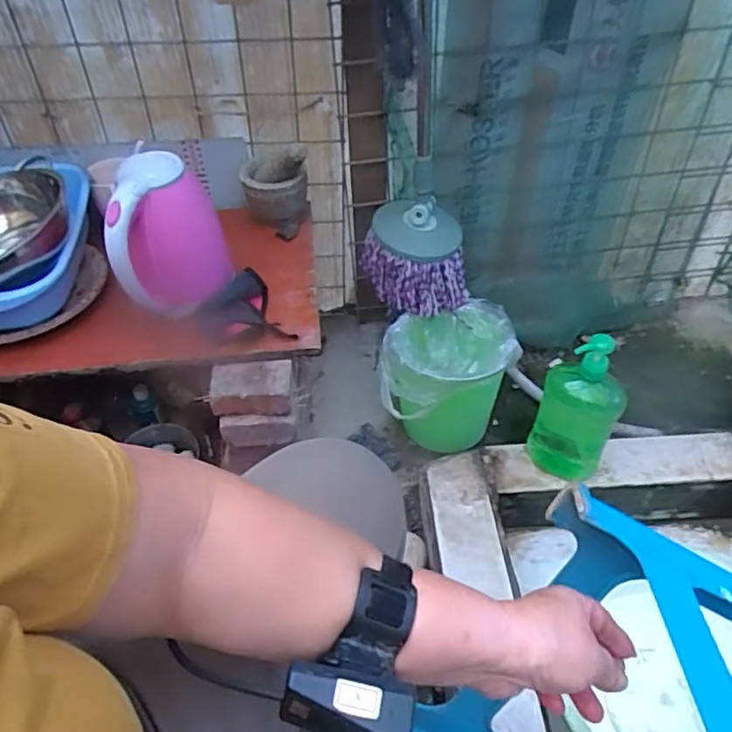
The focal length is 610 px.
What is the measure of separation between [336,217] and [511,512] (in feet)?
2.099

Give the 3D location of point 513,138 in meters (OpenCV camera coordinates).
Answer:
(0.267, -0.412, 1.105)

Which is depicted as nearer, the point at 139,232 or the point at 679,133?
the point at 139,232

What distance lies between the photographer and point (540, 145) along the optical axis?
1.112m

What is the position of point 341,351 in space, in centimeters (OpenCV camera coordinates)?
(-5.3, -3.2, 135.7)

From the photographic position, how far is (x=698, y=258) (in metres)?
1.314

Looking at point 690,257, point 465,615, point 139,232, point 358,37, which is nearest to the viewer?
point 465,615

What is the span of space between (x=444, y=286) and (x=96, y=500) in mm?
873

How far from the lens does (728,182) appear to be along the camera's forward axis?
117.9 centimetres

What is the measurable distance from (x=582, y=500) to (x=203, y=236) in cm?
66.1

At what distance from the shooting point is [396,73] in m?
0.917

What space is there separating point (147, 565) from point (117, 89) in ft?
3.087

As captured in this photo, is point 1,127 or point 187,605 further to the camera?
point 1,127

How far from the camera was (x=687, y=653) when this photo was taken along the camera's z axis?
1.232 feet

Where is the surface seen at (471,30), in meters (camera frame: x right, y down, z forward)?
(0.165, -0.527, 0.957)

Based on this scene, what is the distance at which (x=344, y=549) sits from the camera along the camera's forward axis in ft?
1.169

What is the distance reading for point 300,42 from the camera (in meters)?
0.932

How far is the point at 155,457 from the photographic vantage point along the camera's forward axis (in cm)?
33.9

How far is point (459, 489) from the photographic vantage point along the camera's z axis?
38.14 inches

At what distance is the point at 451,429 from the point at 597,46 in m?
0.682

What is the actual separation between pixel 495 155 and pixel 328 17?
1.296 ft

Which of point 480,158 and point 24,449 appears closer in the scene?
point 24,449

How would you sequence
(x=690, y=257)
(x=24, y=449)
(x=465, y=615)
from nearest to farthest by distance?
(x=24, y=449) → (x=465, y=615) → (x=690, y=257)
